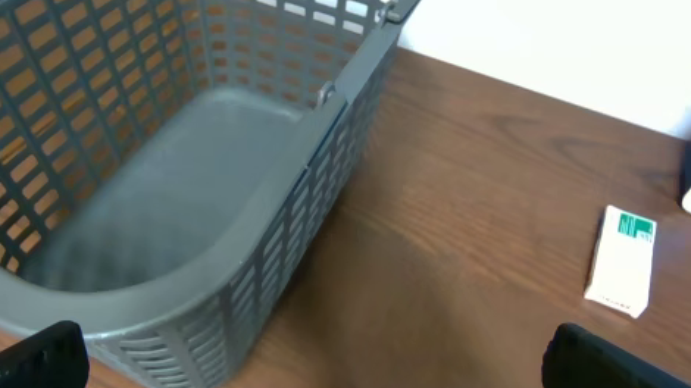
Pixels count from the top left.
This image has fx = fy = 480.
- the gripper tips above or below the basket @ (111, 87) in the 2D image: below
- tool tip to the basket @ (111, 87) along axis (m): 0.398
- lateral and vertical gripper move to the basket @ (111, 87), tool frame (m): 0.203 to the left, then 0.053 down
